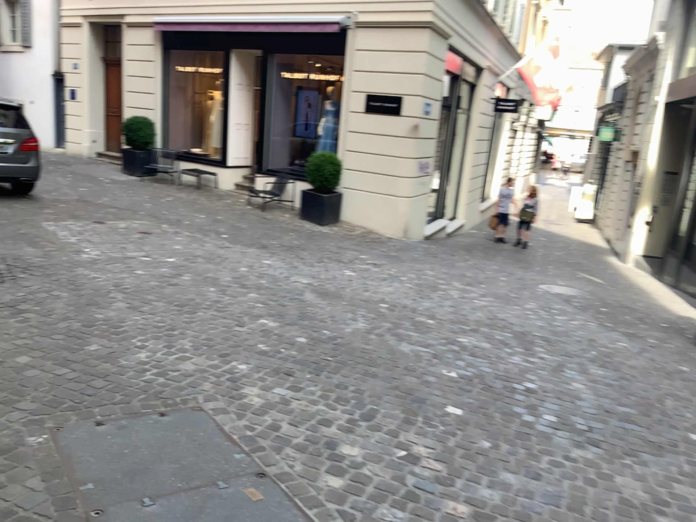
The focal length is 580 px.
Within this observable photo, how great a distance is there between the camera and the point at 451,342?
4.73 metres

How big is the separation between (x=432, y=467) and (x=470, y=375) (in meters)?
1.43

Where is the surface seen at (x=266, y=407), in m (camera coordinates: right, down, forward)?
(-0.40, 0.78, 3.08)

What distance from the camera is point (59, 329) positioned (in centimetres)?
387

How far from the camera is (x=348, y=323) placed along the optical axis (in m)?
4.86

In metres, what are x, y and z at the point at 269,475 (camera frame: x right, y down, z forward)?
(-0.31, 0.90, 2.43)

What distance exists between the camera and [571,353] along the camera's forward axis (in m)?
4.91

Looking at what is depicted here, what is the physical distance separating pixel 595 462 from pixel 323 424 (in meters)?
1.38

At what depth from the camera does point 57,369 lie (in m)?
3.22

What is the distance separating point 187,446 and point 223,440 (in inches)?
6.5

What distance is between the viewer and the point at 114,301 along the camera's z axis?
4.62 metres

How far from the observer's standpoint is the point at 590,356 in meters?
4.92

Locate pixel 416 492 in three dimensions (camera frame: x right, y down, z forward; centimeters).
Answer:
(31, 97, 244)

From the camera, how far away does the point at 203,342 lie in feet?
13.0

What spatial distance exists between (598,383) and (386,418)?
196 cm

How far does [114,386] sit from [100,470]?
86cm

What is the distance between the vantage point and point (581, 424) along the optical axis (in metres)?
3.39
